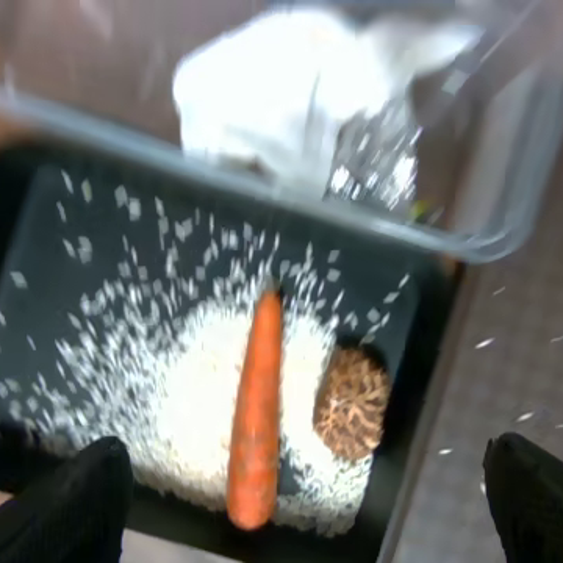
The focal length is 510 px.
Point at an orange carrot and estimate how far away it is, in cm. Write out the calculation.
Position in the image: (254, 408)
Edges: (250, 531), (264, 289)
Size in the image = √((264 - 250)² + (531 - 289)²) = 242 px
Actual size ≈ 14.0 cm
Depth = focal length · actual size / size in the image = 510 · 14.0 / 242 = 29.5 cm
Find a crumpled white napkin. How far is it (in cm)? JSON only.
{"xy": [272, 78], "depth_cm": 28.7}
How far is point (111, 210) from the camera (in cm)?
31.0
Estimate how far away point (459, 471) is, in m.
0.309
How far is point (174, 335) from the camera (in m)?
0.308
